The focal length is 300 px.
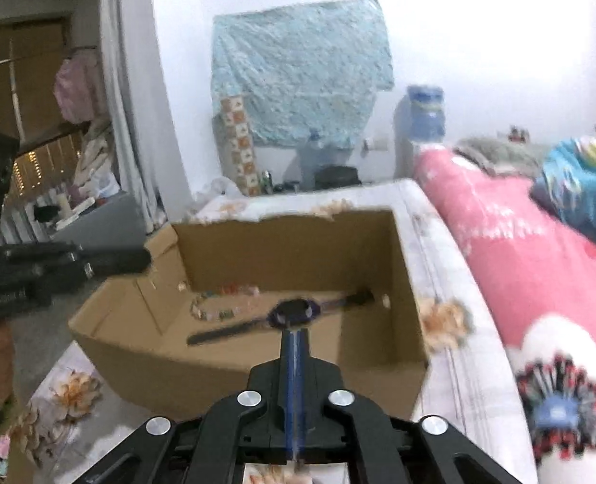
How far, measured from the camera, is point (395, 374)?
0.135 m

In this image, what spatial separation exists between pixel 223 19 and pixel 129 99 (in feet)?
3.014

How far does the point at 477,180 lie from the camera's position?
55.5 centimetres

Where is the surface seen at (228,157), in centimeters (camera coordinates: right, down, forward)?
(-52.2, -64.6, 213.3)

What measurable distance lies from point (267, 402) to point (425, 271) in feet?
1.087

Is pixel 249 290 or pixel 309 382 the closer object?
pixel 309 382

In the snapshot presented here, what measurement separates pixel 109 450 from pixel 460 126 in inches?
88.60

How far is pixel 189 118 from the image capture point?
1.782 m

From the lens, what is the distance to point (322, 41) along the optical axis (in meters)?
1.683

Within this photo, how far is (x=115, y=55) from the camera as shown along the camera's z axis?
1.346 metres

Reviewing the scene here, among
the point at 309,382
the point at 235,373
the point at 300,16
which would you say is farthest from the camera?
the point at 300,16

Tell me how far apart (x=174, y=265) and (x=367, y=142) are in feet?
6.147

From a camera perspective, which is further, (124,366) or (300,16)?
(300,16)

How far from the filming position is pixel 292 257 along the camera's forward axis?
361mm

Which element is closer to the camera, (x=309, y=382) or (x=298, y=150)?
(x=309, y=382)

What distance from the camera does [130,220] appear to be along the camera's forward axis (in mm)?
1532

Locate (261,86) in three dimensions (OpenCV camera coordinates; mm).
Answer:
(-257, -1130, 1922)

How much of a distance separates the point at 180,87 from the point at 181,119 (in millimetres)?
232

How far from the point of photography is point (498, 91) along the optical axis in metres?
1.495

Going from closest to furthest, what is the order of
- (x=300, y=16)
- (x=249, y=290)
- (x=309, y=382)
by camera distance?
(x=309, y=382) → (x=249, y=290) → (x=300, y=16)

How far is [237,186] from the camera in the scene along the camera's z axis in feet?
6.981

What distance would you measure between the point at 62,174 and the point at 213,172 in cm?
149.2

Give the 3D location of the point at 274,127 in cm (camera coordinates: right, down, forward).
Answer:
(-17.1, -84.9, 205.9)
